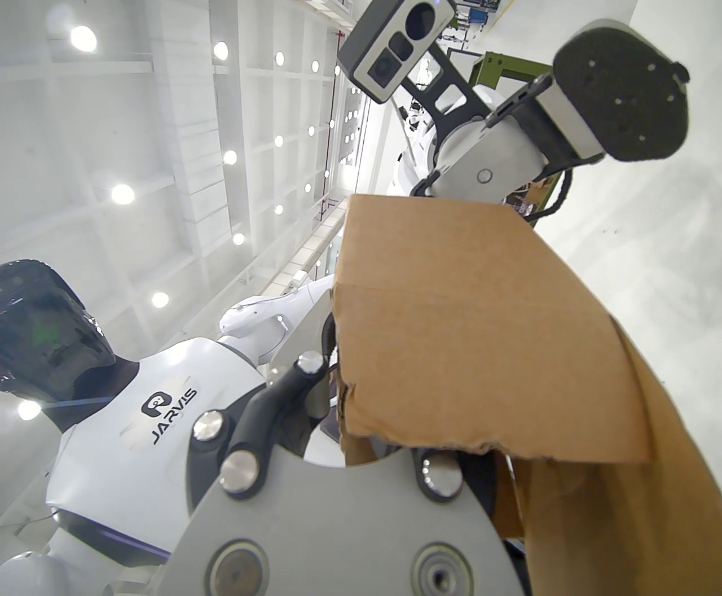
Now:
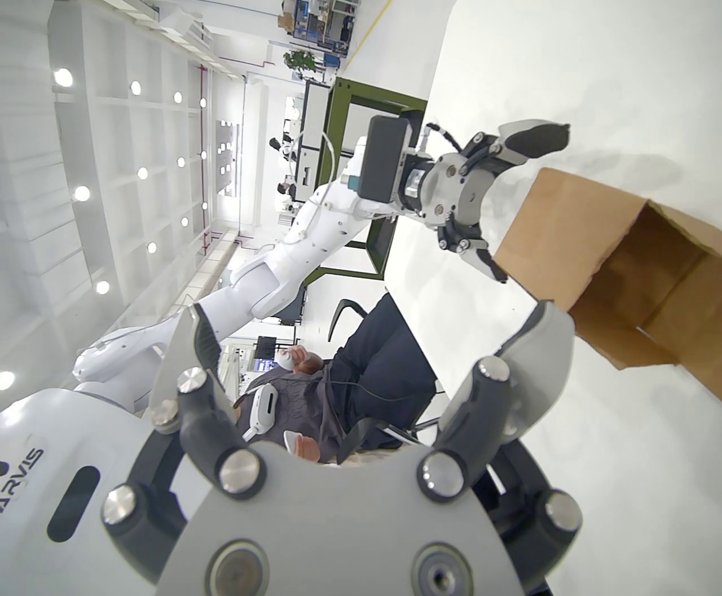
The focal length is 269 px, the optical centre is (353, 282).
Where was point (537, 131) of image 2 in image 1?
moved
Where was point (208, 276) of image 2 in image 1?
[321, 240]
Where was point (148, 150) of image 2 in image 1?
[285, 119]
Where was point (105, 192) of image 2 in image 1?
[248, 157]
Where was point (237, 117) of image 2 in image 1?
hidden
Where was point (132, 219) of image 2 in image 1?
[267, 182]
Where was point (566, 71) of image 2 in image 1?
out of view
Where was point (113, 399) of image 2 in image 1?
[244, 354]
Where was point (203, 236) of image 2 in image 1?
[321, 203]
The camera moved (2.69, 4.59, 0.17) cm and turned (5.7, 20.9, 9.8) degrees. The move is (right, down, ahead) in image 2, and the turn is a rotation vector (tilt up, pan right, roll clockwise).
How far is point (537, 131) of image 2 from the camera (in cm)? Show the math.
In image 1: it moved, so can't triangulate
Depth: about 19.2 cm
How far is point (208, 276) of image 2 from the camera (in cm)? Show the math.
In image 1: (321, 240)
Lens distortion: small
Without the rotation = (321, 240) rotated by (-5.7, -20.9, -9.8) degrees = (208, 280)
Disparity in y = 280 - 276 = 4 px, too small to triangulate
Depth: about 614.0 cm
